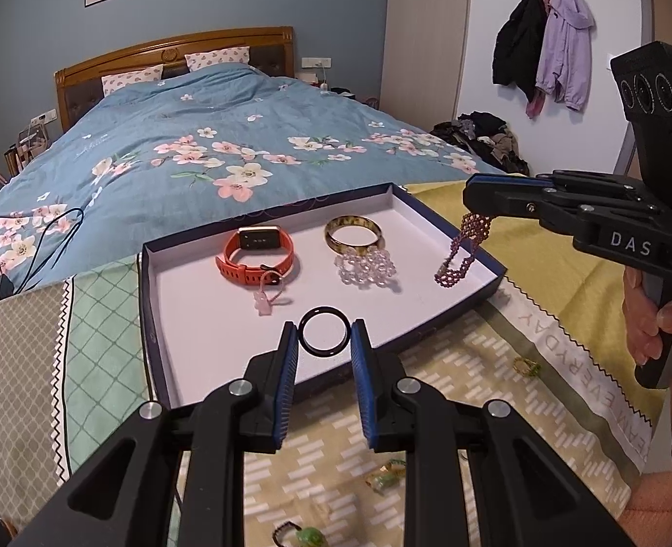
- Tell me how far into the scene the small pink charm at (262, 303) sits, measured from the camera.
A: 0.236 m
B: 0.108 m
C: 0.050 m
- A
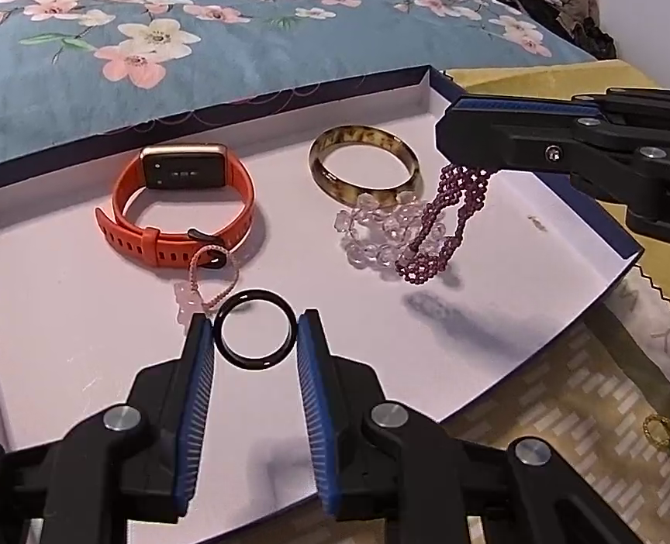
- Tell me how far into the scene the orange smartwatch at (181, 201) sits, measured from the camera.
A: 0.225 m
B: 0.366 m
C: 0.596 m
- A
